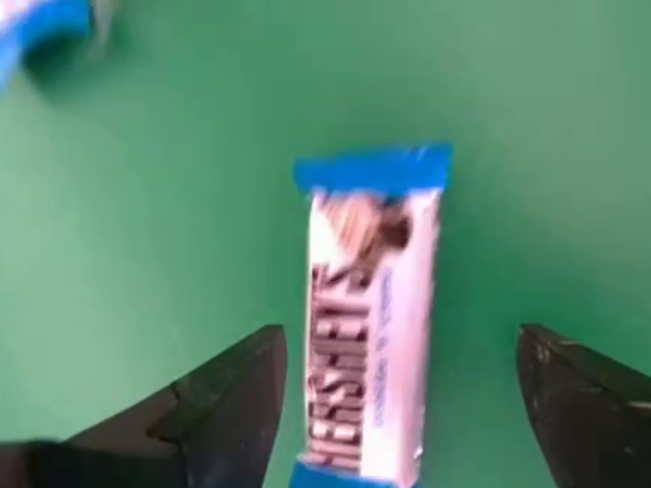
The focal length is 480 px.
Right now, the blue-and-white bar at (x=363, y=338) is 0.01 metres from the gripper tips.
